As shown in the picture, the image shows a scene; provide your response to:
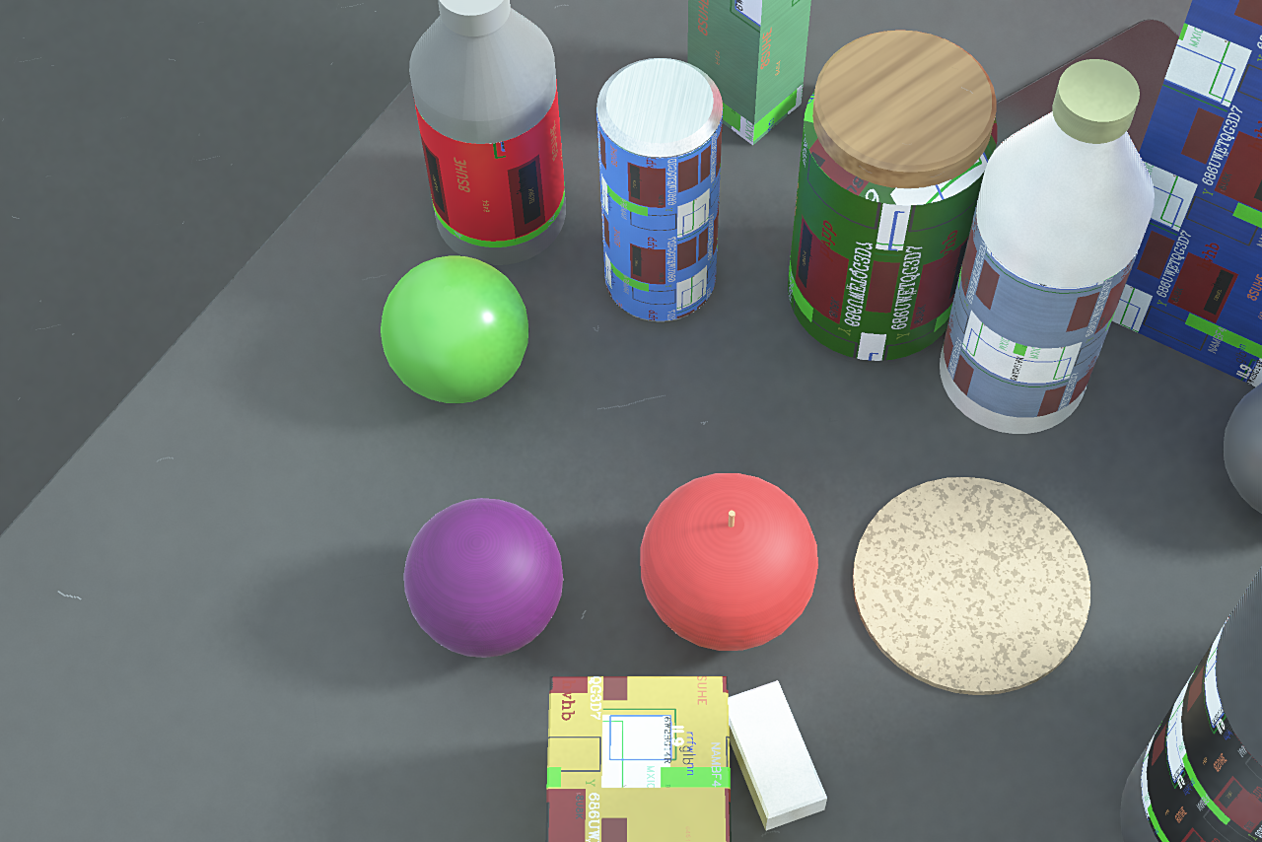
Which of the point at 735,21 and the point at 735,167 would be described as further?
the point at 735,167

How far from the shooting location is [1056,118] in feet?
2.34

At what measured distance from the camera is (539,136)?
847 millimetres

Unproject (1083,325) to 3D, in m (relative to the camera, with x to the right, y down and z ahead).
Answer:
(0.188, -0.040, 0.789)

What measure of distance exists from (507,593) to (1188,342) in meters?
0.34

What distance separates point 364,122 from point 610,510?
0.97 meters

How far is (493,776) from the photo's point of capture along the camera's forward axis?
0.79 metres

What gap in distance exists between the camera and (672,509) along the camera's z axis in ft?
2.56

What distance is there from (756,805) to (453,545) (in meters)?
0.16

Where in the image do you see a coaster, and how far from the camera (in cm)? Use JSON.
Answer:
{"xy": [971, 586], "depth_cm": 82.2}

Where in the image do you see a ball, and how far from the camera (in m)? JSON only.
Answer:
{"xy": [483, 577], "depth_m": 0.763}

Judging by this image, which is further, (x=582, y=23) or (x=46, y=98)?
(x=46, y=98)

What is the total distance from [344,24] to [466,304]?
104.6 centimetres

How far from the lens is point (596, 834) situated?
0.70 m

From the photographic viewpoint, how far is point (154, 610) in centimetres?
82.7

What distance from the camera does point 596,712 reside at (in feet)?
2.38

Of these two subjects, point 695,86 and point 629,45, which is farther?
point 629,45

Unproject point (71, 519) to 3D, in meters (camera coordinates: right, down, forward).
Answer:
(-0.251, 0.044, 0.850)

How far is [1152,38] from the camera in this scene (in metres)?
0.97
